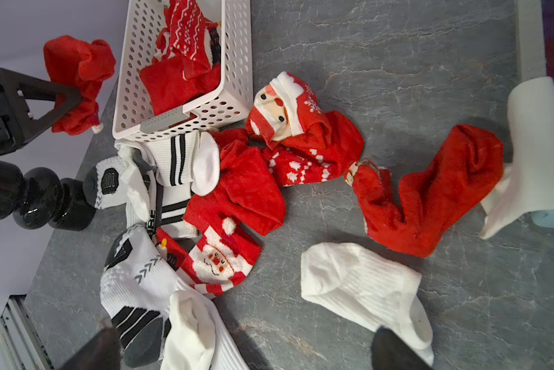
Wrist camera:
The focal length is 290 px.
**Question:** If this photo is mirrored horizontally, which side of the loose socks at pixel (230, 187) will the red sock at pixel (80, 60) be on, right or left?
**Answer:** right

**Question:** If this photo were flipped top-to-bottom, would the red sock at pixel (80, 60) appear to the left or right of the loose socks at pixel (230, 187)?
**Answer:** left

